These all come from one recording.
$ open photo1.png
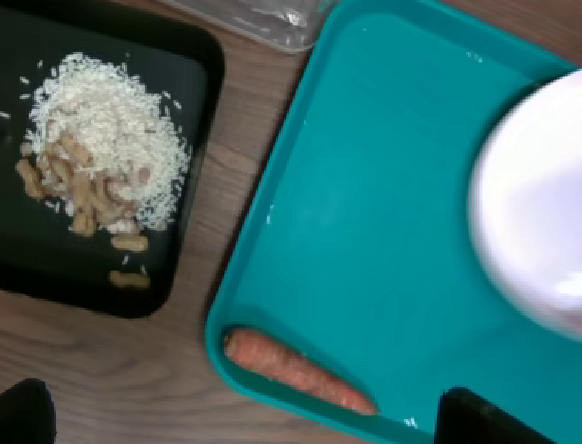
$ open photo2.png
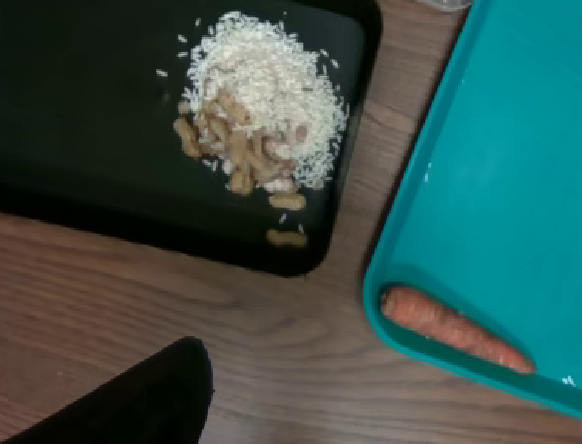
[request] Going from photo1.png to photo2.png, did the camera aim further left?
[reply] yes
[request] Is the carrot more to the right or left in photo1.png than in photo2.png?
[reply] left
